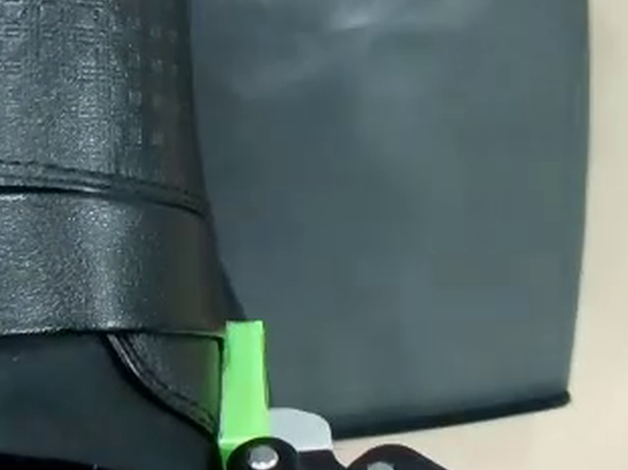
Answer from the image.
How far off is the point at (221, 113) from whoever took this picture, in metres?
0.272
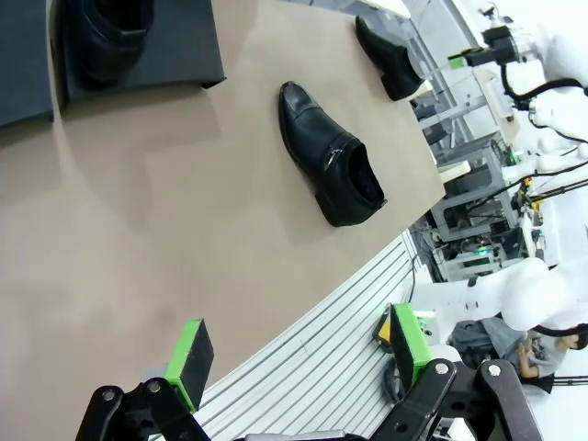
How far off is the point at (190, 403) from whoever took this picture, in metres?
0.103
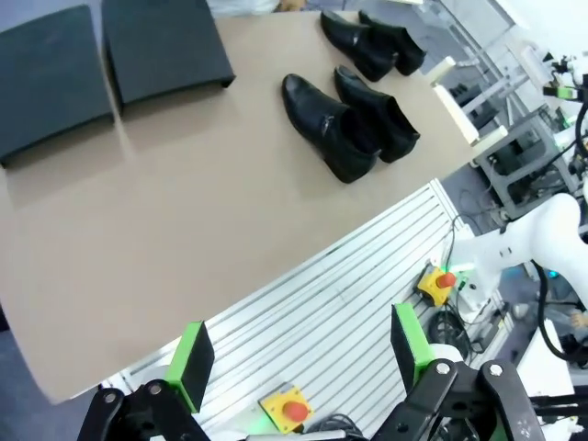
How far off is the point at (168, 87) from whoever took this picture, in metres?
0.506
